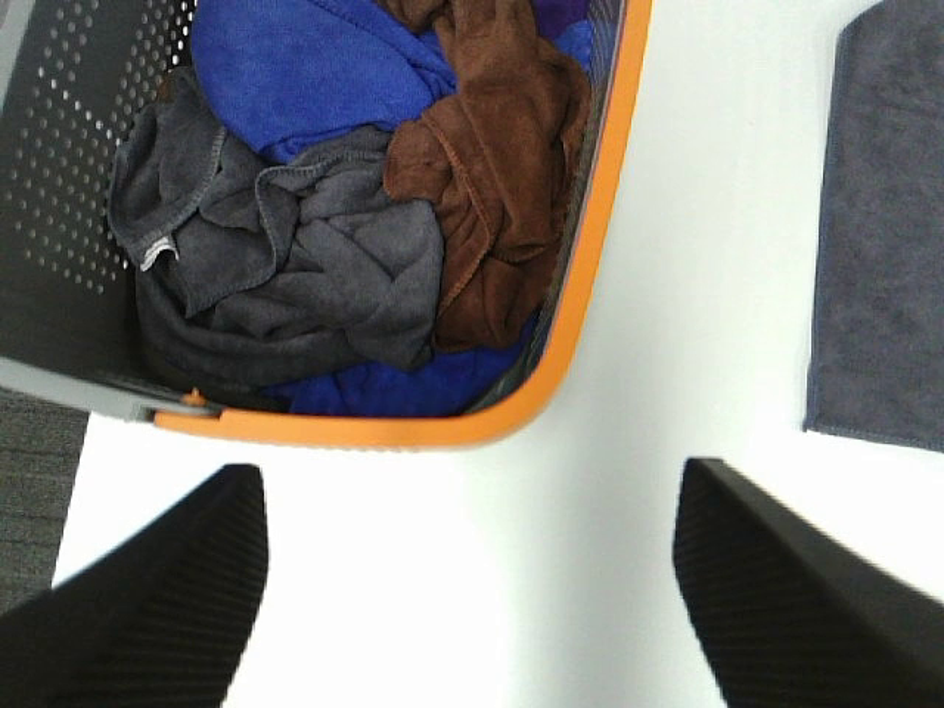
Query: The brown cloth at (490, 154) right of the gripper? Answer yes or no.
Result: yes
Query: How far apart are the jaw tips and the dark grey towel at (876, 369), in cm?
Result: 39.6 centimeters
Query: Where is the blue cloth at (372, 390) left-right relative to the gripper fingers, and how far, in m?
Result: left by 0.049 meters
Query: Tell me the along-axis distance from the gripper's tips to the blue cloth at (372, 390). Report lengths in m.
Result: 0.253 meters
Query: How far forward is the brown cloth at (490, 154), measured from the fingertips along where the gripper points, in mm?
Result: 288 millimeters
